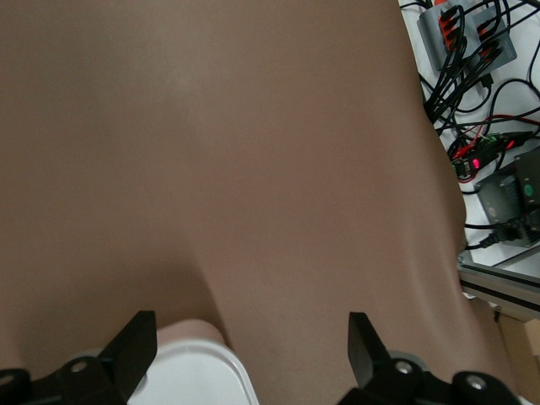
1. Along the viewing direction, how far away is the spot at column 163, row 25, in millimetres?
449 mm
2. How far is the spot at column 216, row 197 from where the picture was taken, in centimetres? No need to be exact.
47 cm
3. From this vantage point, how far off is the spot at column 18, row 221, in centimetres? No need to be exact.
42 cm
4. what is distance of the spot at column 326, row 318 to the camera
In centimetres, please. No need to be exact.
50 cm
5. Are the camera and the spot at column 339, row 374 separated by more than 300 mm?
yes
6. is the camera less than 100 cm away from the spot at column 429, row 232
yes
